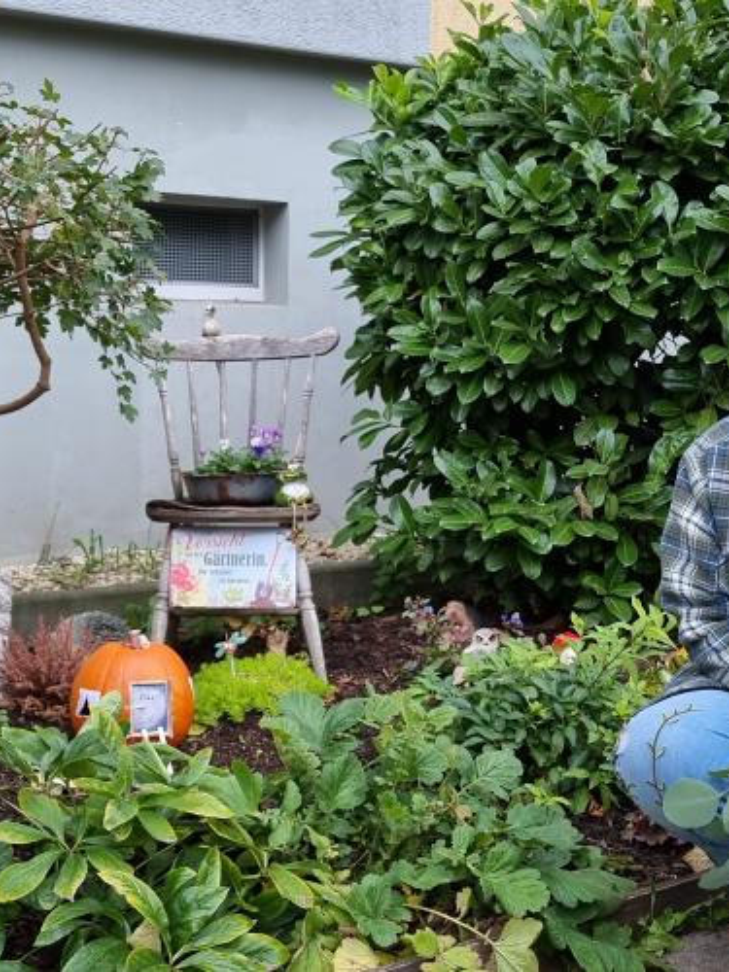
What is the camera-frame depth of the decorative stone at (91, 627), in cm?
418.9
